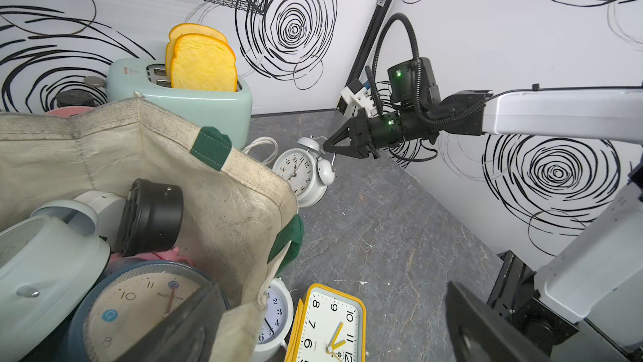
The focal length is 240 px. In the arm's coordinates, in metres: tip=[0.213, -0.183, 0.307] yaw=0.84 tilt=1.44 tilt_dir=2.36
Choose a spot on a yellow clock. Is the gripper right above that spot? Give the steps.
Yellow clock: at (327, 337)
Spot straight below the gripper: below the picture
Gap right in the picture: about 0.097 m
Gap up in the picture: about 0.088 m
Picture right, in the arm's axes = (cos(yaw), sin(yaw)) = (cos(0.84), sin(0.84)) = (0.667, 0.745)
Picture up, in the arm's axes = (-sin(yaw), cos(yaw)) = (-0.745, 0.667)
Move = gap right * picture right + gap up * picture up = 0.097 * (0.667, 0.745) + 0.088 * (-0.745, 0.667) = (-0.001, 0.131) m
Target = tip + move = (0.213, -0.183) + (-0.001, 0.131) = (0.212, -0.052) m
Length of the move = sqrt((-0.001)^2 + 0.131^2) = 0.131 m
Lined up (within 0.02 m)? 0.131 >= 0.02, so no
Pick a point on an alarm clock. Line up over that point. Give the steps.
Alarm clock: at (301, 164)
Spot straight below the gripper: below the picture
Gap right in the picture: about 0.007 m
Gap up in the picture: about 0.296 m
Picture right, in the arm's axes = (cos(yaw), sin(yaw)) = (cos(0.84), sin(0.84)) = (0.667, 0.745)
Picture up, in the arm's axes = (-sin(yaw), cos(yaw)) = (-0.745, 0.667)
Move = gap right * picture right + gap up * picture up = 0.007 * (0.667, 0.745) + 0.296 * (-0.745, 0.667) = (-0.216, 0.203) m
Target = tip + move = (0.213, -0.183) + (-0.216, 0.203) = (-0.003, 0.020) m
Length of the move = sqrt((-0.216)^2 + 0.203^2) = 0.296 m
Lined up before the move (within 0.02 m)? 0.296 >= 0.02, so no
